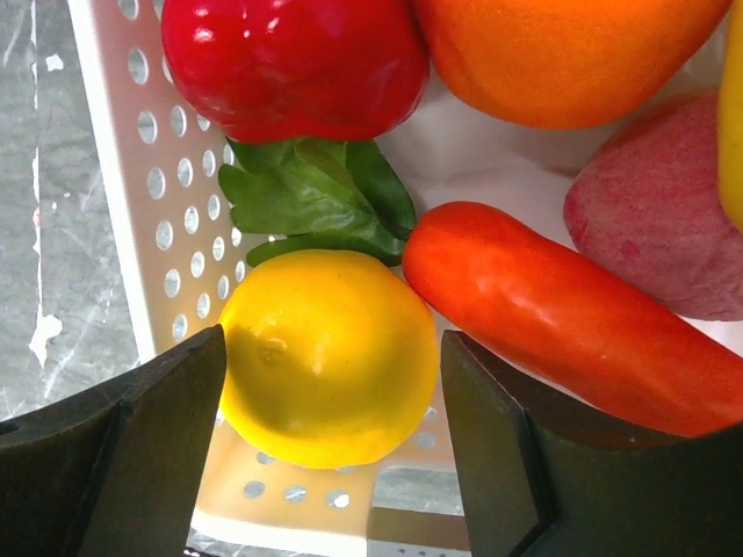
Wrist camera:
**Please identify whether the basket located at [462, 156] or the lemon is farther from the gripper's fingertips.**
the basket

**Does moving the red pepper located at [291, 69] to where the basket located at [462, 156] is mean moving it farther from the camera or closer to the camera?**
farther

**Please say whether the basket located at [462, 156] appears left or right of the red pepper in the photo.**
right

